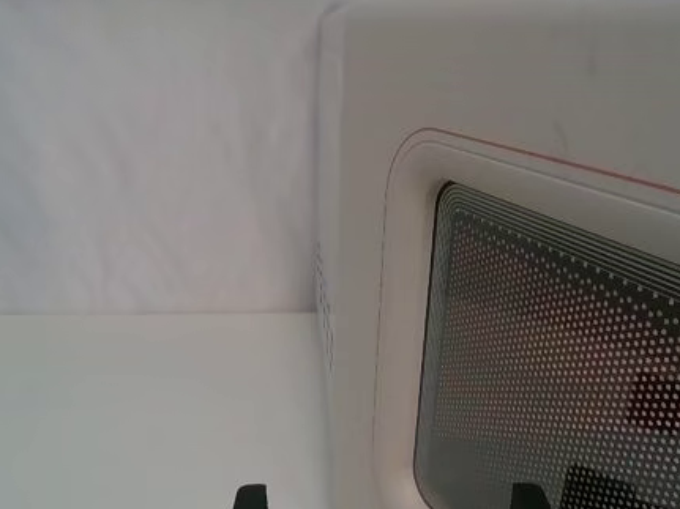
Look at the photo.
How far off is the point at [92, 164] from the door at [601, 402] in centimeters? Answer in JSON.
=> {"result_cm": 46.6}
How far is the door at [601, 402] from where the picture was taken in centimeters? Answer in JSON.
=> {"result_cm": 15.5}
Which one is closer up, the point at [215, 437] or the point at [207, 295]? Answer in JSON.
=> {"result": "point at [215, 437]"}
